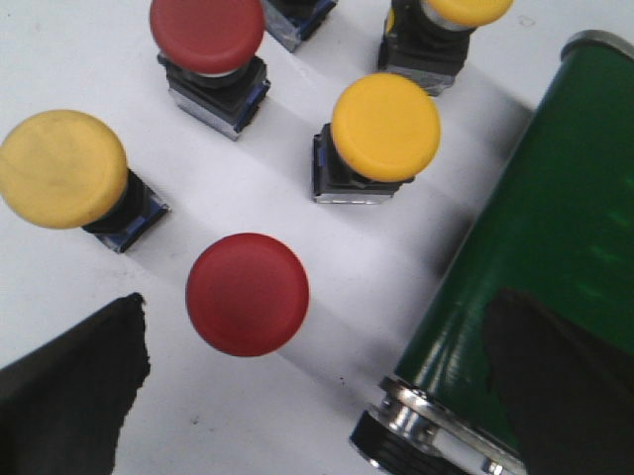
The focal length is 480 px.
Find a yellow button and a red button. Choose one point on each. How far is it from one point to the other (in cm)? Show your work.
Yellow button: at (386, 123), depth ≈ 16.5 cm
Red button: at (248, 284), depth ≈ 15.0 cm
Offset in the image plane ≈ 6.9 cm
Depth offset = 16.5 − 15.0 = 1.5 cm
Total distance = √(offset in the image plane² + depth offset²) = √(6.9² + 1.5²) = 7.1 cm
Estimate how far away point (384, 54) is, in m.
0.228
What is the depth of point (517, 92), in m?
0.257
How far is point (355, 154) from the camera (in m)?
0.162
